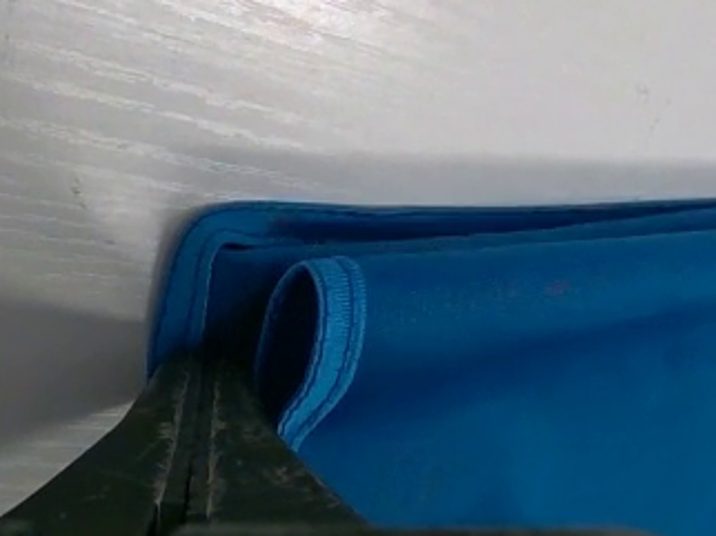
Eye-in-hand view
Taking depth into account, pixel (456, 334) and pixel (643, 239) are 2 inches apart.
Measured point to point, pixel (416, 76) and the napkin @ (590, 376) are 3 inches apart.
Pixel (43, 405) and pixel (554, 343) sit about 4 inches from each other.
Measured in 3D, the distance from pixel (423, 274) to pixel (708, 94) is 3 inches.
